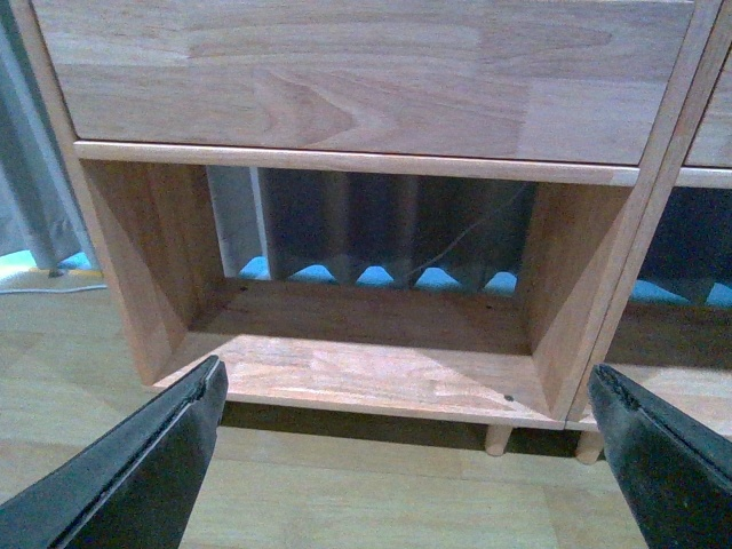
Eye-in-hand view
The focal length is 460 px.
**Where in the image do you see a pale wooden floor, and how far from the camera (in inches)?**
343,492, 26.5 inches

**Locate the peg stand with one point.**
I can't find the peg stand in this picture.

